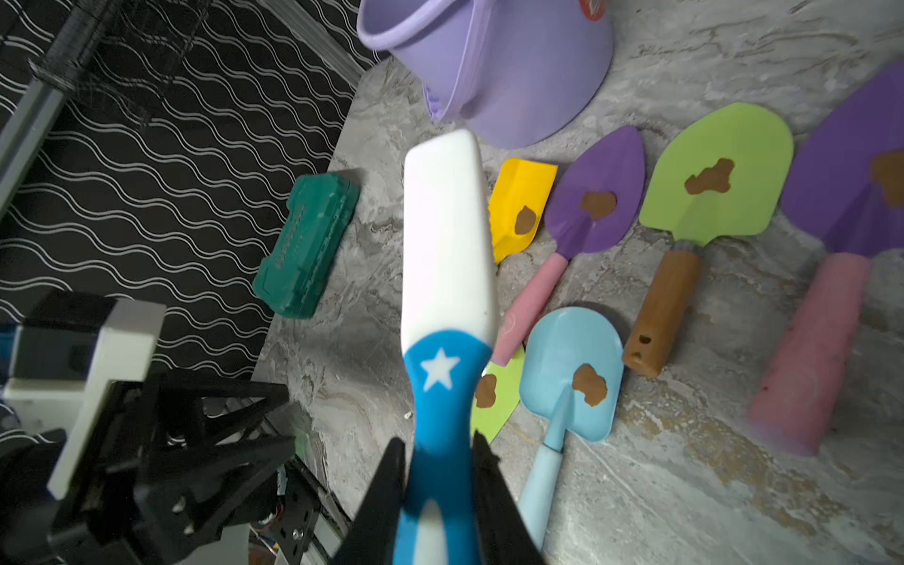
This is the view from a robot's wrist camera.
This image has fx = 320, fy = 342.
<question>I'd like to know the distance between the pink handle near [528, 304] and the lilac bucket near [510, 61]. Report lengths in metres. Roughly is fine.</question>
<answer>0.18 metres</answer>
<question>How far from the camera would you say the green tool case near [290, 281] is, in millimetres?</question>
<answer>517 millimetres</answer>
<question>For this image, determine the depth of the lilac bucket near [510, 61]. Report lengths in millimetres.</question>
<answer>250 millimetres</answer>
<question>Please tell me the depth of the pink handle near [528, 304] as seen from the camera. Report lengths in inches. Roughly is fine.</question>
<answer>10 inches</answer>
